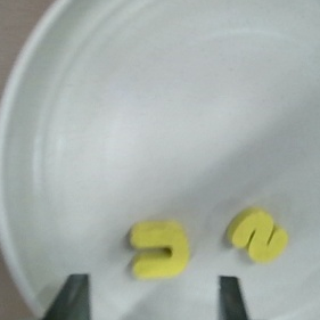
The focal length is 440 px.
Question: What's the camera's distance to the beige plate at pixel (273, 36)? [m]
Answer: The distance from the camera to the beige plate at pixel (273, 36) is 0.176 m.

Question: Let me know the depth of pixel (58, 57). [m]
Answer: The camera is separated from pixel (58, 57) by 0.160 m.

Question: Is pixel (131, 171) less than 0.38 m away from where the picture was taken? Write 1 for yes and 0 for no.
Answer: 1

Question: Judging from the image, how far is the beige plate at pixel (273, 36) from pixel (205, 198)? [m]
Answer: The 3D distance between the beige plate at pixel (273, 36) and pixel (205, 198) comes to 0.074 m.

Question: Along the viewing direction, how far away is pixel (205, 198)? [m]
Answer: Judging by eye, pixel (205, 198) is 0.190 m from the camera.

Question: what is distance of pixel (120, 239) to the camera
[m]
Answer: The estimated depth of pixel (120, 239) from the camera is 0.189 m.

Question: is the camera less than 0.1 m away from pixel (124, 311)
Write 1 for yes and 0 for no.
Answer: 0

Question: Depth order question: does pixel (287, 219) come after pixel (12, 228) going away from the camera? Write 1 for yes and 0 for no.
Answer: 1

